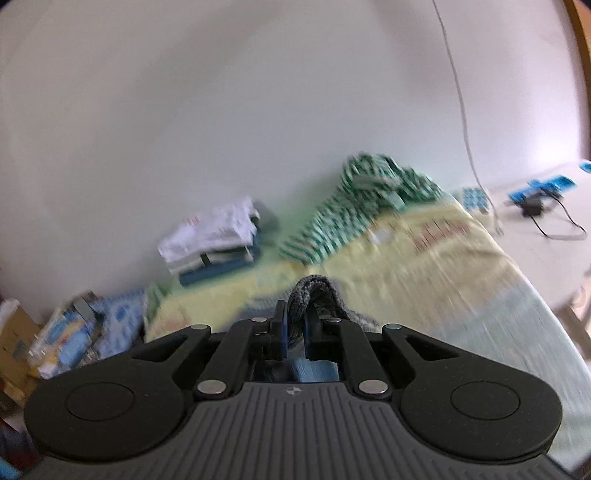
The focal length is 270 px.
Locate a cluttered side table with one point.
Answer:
(74, 325)

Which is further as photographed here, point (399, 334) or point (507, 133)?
point (507, 133)

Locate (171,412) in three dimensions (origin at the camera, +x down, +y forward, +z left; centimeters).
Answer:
(3.7, 4.5, 2.6)

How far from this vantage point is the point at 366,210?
2.095 feet

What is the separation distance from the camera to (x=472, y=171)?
2.403 feet

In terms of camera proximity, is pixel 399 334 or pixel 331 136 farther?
pixel 331 136

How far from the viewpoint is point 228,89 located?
2.084ft

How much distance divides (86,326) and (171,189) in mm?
612

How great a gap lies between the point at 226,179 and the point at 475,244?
65.0cm

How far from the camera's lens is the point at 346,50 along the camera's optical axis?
580 mm

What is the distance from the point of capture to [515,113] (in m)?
0.617

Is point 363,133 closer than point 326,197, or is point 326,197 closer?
point 363,133

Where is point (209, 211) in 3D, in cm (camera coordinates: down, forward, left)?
(-8.3, 78.8, 25.4)

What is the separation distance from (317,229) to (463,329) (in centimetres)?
38.8

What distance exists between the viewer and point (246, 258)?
670mm

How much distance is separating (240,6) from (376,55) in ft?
1.256

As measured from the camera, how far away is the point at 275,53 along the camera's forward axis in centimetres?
58.8

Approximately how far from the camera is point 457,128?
26.28 inches

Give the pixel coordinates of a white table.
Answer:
(543, 221)
